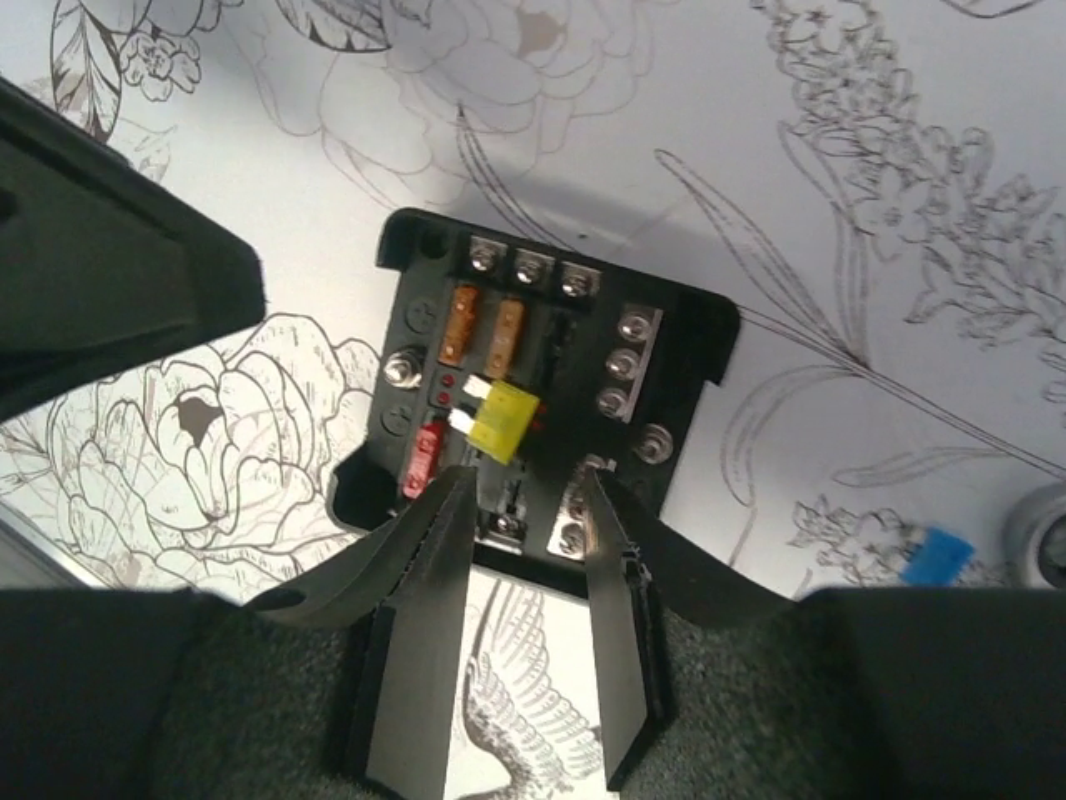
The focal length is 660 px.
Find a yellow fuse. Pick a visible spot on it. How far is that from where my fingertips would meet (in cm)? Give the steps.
Where the fingertips would meet: at (513, 483), depth ≈ 14.9 cm
Yellow fuse: at (505, 415), depth ≈ 16.5 cm
Ahead = object depth - fingertip depth = 16.5 - 14.9 = 1.6 cm
Right of the fingertips ≈ -0.3 cm
Down from the fingertips ≈ -1.5 cm
Total distance = √(ahead² + right² + down²) = √(1.6² + (-0.3)² + (-1.5)²) = 2.2 cm
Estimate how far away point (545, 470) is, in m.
0.172
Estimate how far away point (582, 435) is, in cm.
16.9
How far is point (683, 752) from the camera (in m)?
0.063
